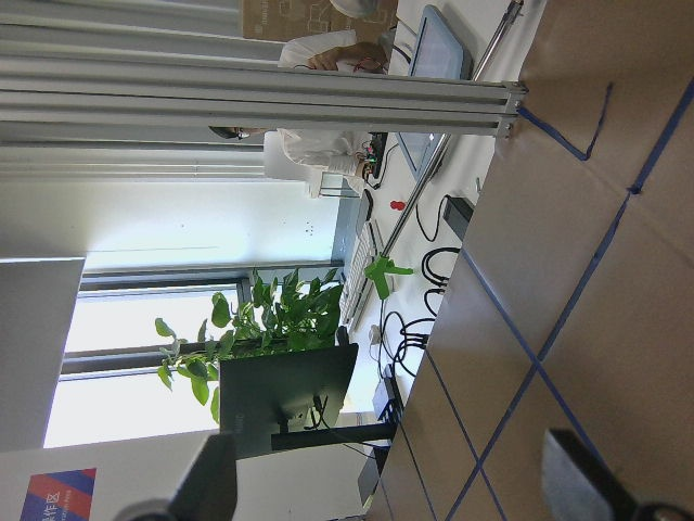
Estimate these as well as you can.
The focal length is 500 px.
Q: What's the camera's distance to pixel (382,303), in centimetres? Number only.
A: 137.0
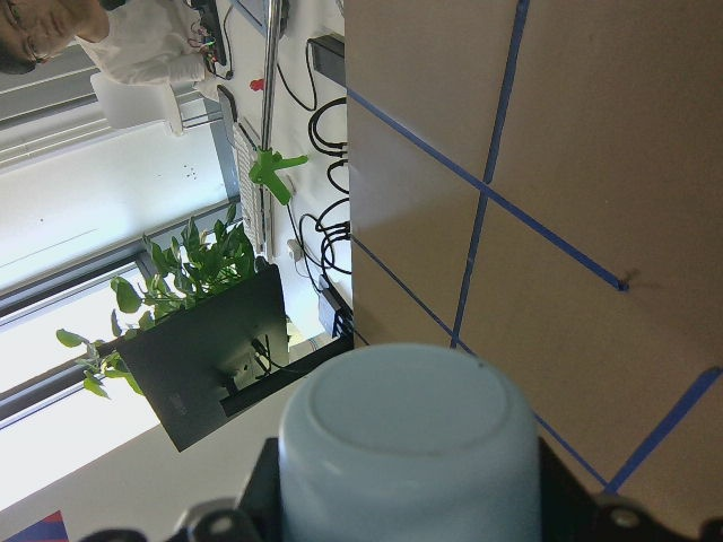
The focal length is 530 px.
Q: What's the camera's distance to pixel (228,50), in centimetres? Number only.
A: 109.2
